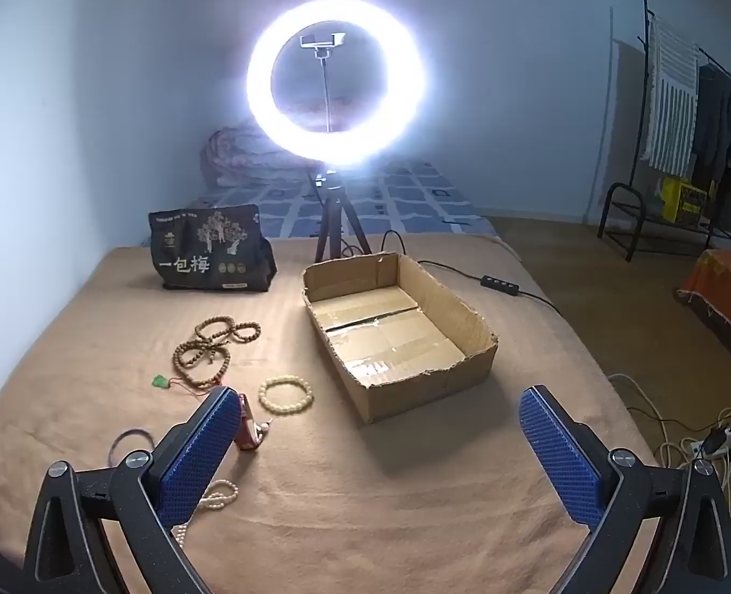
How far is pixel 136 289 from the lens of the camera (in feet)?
1.824

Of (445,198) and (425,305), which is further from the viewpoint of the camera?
(445,198)

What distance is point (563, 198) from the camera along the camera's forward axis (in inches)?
69.74

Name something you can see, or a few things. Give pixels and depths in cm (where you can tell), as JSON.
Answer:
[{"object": "black snack bag", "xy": [208, 251], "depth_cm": 52.9}, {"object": "pale bead bracelet", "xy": [286, 393]}, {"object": "green pendant", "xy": [158, 380], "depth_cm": 37.0}, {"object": "red-strapped watch", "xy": [249, 421], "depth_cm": 30.4}, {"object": "open cardboard box", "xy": [398, 322], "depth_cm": 47.5}, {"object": "long brown bead string", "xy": [208, 351]}]

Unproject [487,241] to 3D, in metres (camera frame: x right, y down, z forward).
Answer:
(0.287, -0.131, 0.737)

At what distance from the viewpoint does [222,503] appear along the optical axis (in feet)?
0.803

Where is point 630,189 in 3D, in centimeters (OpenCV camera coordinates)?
(142.6, -58.0, 130.0)

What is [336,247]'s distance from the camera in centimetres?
53.7

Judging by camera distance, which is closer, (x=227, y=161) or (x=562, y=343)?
(x=562, y=343)

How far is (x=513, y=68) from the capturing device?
4.441 feet

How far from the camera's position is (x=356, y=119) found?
440 millimetres

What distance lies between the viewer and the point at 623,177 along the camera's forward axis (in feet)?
5.390

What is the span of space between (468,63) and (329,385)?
5.724ft

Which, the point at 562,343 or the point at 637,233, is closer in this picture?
the point at 562,343

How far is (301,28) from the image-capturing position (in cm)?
36.3

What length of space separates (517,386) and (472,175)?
162.9 centimetres

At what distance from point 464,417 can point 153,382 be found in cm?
39.2

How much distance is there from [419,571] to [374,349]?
0.276 metres
